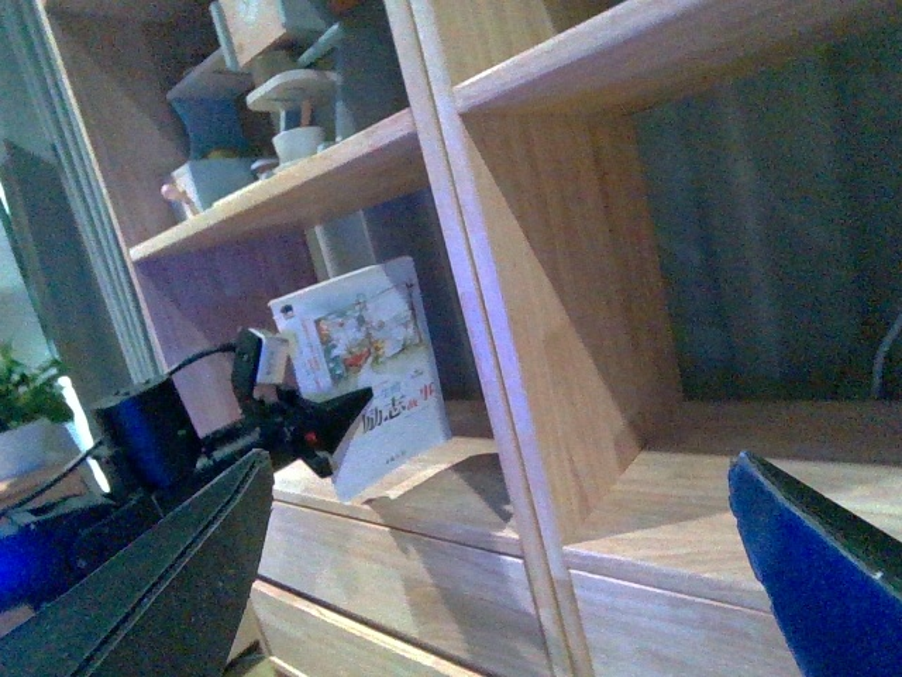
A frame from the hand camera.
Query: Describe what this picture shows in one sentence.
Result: A black robotic arm with a gripper is holding a white book with a colourful illustrated cover in front of a wooden shelving unit, with a potted plant at the left edge.
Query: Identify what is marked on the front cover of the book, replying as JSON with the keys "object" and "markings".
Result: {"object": "book", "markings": ["colourful illustration", "black and red Chinese characters"]}
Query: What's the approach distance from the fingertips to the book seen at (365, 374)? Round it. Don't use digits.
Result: Thirty-four centimetres.
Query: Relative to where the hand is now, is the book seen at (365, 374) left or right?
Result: Left.
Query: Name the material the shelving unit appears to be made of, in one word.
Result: Wood
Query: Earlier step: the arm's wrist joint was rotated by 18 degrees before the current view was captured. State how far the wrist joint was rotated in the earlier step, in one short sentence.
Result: The wrist joint was rotated by 18 degrees.
